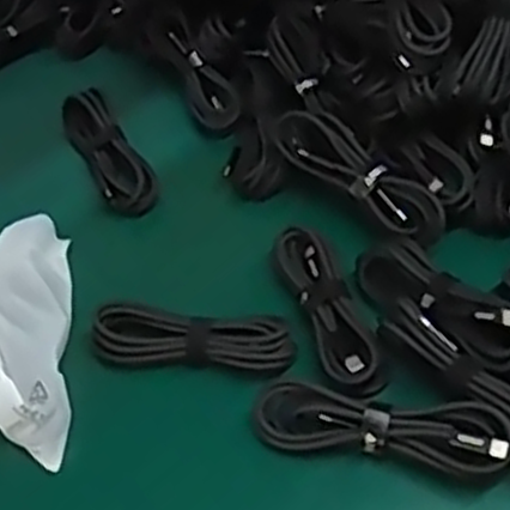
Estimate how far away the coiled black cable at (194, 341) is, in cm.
49.7
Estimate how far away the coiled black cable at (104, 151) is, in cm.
59.7
